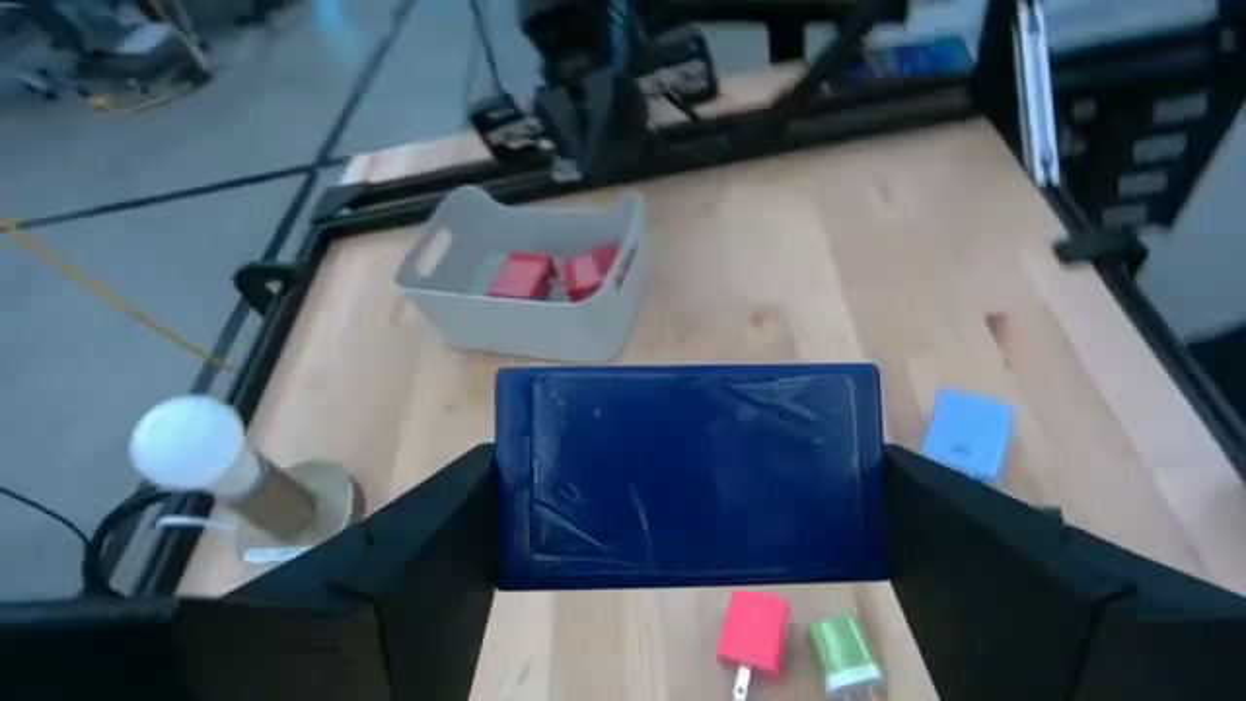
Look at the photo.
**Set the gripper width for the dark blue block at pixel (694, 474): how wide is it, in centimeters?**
roughly 3.3 cm

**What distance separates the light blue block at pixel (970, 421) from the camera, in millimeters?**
That's 399 mm.

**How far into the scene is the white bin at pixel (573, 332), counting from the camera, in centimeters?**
Roughly 49.1 cm.

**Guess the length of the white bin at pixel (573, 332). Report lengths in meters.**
Roughly 0.212 m at its longest.

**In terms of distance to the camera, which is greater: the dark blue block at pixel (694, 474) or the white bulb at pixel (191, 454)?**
It would be the white bulb.

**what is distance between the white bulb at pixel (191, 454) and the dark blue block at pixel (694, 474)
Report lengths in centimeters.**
approx 39.6 cm

